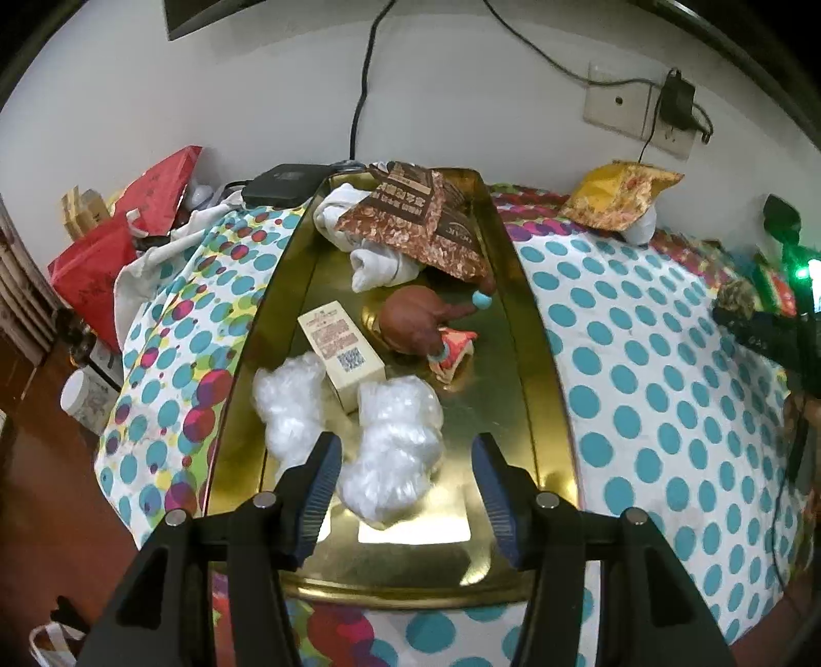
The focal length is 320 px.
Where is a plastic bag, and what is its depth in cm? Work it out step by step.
Location: (400, 411)
Edge pixels: (360, 442), (439, 460)
Size in pixels = √((439 - 360)² + (460 - 442)²) = 81 px
Physical size ≈ 3.7 cm
Distance from the camera = focal length × physical size / size in pixels = 320 × 3.7 / 81 = 14.6 cm
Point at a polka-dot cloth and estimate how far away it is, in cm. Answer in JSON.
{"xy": [608, 304], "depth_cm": 23.3}
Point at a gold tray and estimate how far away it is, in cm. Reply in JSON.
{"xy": [440, 556], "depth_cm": 13.5}
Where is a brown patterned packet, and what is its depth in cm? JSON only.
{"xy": [411, 214], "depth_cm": 21.3}
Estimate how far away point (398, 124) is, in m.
0.34
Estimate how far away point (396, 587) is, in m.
0.13
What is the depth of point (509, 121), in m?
0.30
